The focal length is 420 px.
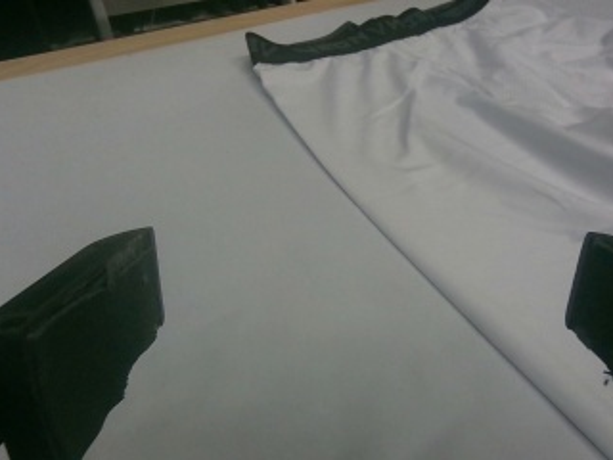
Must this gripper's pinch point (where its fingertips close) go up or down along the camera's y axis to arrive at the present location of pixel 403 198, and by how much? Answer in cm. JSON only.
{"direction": "up", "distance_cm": 2.5}

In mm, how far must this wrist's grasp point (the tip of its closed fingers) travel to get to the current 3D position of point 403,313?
79

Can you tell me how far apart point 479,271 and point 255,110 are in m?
0.190

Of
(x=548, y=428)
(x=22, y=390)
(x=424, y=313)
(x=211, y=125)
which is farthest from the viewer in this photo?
(x=211, y=125)

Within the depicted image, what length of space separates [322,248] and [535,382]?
0.108m

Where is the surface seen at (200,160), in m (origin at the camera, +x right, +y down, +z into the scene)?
(-0.065, -0.043, 0.260)

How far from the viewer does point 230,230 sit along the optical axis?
21.7cm

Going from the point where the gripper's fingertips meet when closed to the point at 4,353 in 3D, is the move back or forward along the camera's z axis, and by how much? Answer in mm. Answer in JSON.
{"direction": "back", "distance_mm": 58}

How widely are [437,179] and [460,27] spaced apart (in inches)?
9.65

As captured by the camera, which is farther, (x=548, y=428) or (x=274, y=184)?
(x=274, y=184)

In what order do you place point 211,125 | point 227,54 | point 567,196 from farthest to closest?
point 227,54
point 211,125
point 567,196

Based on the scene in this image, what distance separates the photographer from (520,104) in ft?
0.963

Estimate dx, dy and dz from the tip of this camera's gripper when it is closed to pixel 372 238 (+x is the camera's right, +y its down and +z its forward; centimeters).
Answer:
(1.9, -0.3, 9.9)

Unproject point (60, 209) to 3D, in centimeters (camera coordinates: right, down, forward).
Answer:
(-13.3, -1.1, 23.1)

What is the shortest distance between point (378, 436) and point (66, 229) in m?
0.182

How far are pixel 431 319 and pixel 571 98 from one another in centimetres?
24.1

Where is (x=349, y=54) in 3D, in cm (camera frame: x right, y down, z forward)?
(3.8, -15.3, 36.1)

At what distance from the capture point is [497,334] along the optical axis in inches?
6.79

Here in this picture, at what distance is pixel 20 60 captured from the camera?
0.372m

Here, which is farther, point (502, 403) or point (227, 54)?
point (227, 54)

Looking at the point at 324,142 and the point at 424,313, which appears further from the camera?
the point at 324,142

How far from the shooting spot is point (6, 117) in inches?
11.66

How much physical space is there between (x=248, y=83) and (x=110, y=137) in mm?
111

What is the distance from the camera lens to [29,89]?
0.325m

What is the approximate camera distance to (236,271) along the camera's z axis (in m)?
0.199

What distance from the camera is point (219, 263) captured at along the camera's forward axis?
203 mm

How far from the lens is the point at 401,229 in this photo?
0.708 ft
